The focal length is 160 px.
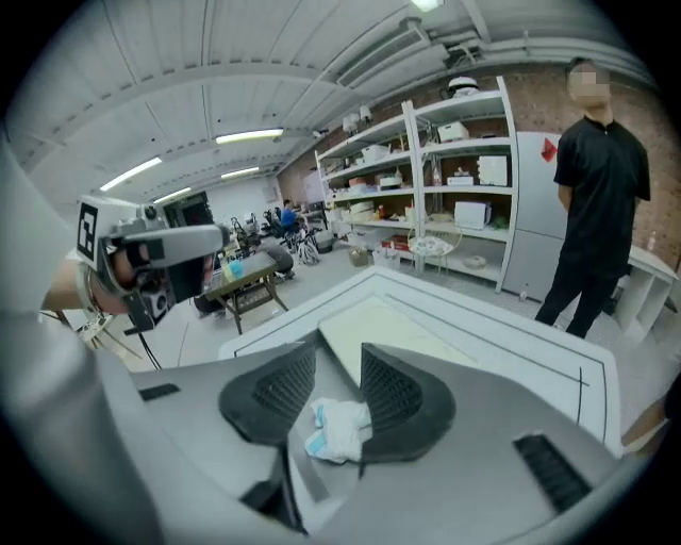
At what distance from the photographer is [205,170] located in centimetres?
365.5

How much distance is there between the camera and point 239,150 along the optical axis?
129.98 inches

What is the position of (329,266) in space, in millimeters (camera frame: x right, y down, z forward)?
(-178, -11, 2683)

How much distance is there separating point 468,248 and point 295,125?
163.45 inches

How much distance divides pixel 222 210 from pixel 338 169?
16.972ft

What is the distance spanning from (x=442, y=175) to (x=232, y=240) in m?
4.400

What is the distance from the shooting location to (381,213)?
230.5cm

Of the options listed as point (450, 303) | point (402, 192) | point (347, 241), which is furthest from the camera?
point (347, 241)

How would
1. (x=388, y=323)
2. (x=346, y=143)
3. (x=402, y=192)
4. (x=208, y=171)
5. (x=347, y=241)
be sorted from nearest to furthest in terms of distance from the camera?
(x=388, y=323) < (x=402, y=192) < (x=346, y=143) < (x=347, y=241) < (x=208, y=171)

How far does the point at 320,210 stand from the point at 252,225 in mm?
2482

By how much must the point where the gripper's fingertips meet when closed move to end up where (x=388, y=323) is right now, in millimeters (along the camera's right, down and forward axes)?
(95, 47, 167)

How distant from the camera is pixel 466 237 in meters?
1.976

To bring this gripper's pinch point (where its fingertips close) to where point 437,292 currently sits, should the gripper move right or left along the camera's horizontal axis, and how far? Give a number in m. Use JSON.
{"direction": "right", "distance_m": 0.283}

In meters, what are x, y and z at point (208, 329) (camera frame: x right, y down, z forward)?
(-1.670, 0.789, 1.630)

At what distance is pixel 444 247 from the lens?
1.400 meters

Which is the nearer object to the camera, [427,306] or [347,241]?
[427,306]

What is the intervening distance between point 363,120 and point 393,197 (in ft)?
4.153

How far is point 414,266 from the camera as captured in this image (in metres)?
2.135

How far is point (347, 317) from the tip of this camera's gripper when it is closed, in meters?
0.203

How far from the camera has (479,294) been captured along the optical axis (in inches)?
53.70

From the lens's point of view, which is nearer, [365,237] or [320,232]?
[365,237]

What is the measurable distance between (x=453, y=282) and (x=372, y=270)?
158.6 cm

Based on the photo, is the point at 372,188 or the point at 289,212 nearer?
the point at 372,188

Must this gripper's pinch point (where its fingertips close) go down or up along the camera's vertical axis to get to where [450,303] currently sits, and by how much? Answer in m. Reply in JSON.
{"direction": "down", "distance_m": 0.041}

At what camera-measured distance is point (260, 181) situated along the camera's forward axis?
558.9 cm

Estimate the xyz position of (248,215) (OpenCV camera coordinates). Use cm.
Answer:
(-314.0, -177.8, 496.6)

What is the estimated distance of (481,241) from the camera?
1798 mm
